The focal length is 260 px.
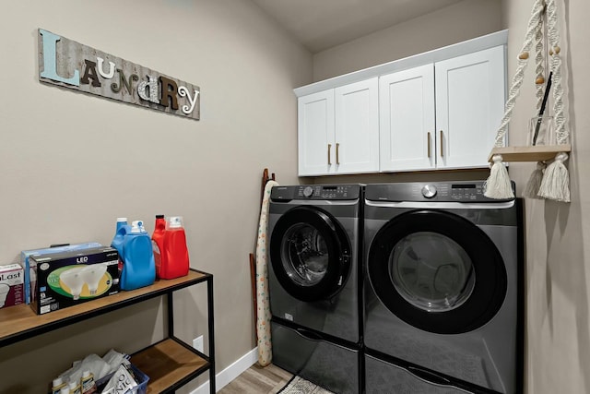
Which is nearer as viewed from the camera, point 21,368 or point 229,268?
point 21,368

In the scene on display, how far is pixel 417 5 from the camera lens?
212 centimetres

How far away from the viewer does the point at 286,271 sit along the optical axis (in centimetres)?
189

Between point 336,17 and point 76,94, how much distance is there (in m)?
2.02

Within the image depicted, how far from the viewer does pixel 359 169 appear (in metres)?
2.19

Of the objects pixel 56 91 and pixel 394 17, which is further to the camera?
pixel 394 17

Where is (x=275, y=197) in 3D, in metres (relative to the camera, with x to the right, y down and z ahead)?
(-0.15, 0.01, 2.02)

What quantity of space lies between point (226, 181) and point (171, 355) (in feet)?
3.52

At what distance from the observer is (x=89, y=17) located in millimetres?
1204

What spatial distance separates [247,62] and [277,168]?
0.87 m

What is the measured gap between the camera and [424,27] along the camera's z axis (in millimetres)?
2227

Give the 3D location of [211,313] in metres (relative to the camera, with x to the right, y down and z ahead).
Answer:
(-0.42, 0.58, 1.31)

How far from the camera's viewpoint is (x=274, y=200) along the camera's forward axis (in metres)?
2.03

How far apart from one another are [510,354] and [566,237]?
833 millimetres

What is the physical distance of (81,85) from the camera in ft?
3.86

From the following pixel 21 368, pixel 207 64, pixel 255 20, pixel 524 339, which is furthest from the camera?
pixel 255 20

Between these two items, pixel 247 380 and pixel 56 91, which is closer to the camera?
pixel 56 91

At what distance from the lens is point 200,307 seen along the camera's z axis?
1688 millimetres

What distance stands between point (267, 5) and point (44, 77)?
1681 mm

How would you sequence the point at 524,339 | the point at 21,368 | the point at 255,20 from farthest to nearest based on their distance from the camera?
the point at 255,20, the point at 524,339, the point at 21,368

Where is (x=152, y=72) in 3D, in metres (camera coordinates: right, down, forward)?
(-0.78, -0.68, 1.43)

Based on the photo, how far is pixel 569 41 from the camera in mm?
702

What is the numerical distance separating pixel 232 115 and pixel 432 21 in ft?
6.07
